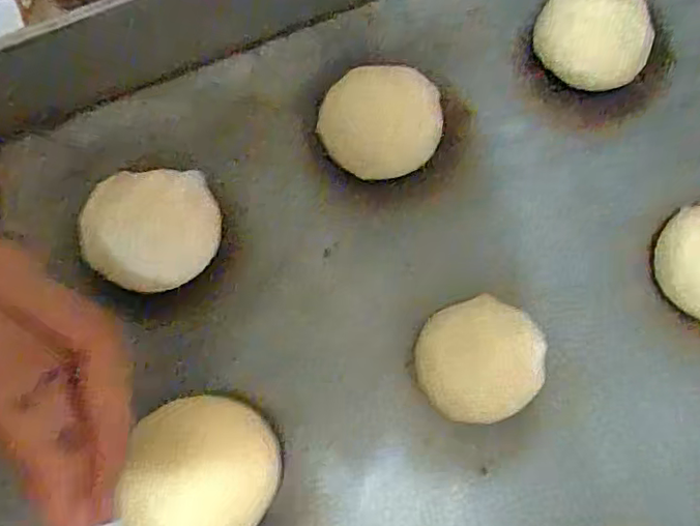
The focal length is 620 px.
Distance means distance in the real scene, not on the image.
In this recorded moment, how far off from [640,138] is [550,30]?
0.072m

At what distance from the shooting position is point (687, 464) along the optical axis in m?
0.284

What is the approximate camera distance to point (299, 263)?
0.984 feet

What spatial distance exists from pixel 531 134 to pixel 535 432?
0.148 meters

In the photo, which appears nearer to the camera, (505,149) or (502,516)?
(502,516)

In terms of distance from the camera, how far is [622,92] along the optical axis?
31.0 cm

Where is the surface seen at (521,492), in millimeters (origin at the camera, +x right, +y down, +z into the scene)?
(79, 106, 286)

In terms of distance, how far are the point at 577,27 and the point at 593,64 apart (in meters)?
0.020

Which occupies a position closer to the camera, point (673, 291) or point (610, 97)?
point (673, 291)

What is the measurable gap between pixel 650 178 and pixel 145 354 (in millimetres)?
262

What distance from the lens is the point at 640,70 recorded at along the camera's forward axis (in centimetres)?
30.6

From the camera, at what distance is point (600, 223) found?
12.36 inches

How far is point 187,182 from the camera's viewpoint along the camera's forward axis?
283 mm

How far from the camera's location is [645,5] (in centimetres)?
29.4

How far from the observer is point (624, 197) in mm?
314

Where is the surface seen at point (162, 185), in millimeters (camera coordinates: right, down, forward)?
(-86, -35, 281)

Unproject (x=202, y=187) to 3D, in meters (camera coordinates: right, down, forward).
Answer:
(-0.068, -0.035, 0.284)

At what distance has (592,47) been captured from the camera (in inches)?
11.68

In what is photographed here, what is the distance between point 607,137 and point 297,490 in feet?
0.760

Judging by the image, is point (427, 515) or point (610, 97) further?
point (610, 97)

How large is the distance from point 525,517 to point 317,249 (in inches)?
6.20
